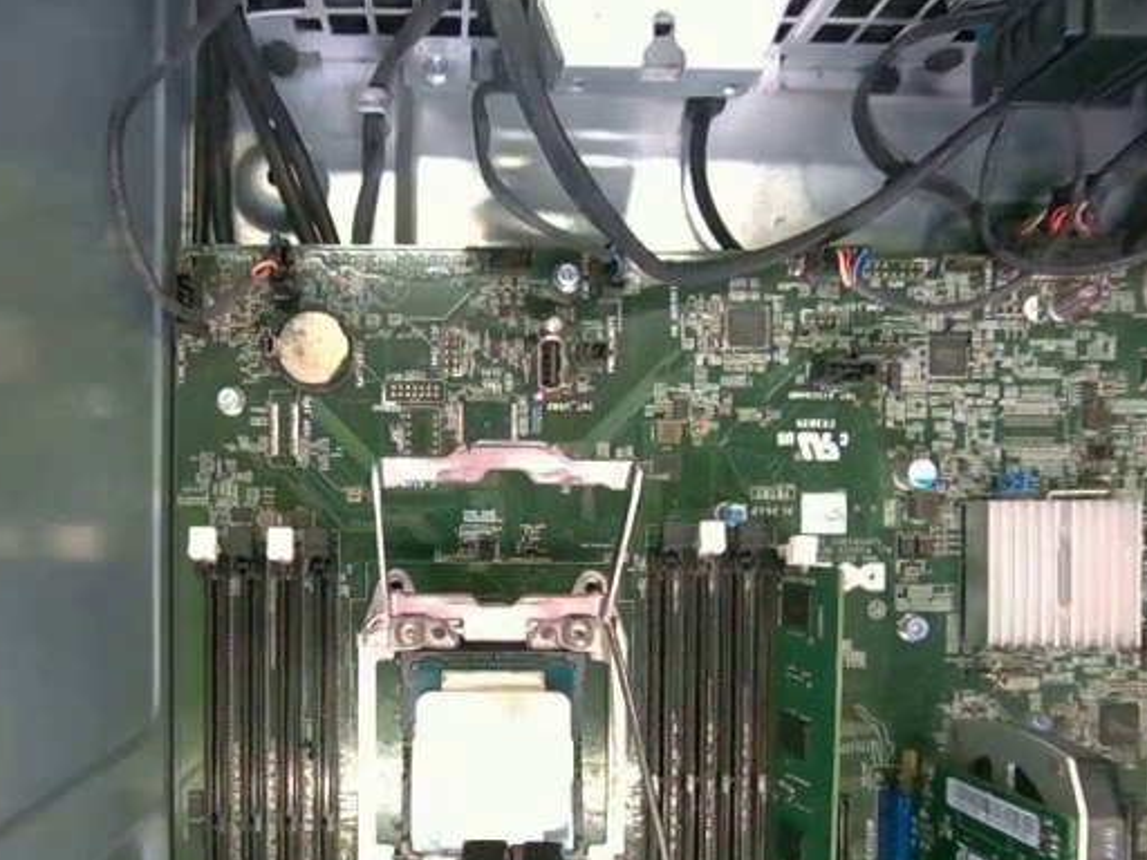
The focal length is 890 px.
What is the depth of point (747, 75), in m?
0.17
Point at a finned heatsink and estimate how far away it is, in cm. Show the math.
Position in the image: (1056, 565)
Edges: (966, 573), (1141, 573)
Apparent span = 1141 - 966 = 175 px
Actual span ≈ 4.6 cm
Distance = focal length * actual span / apparent span = 890 * 4.6 / 175 = 23.4 cm
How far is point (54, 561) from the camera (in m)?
0.18
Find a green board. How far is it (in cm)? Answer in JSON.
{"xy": [771, 393], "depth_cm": 25.2}
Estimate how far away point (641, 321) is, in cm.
25.2
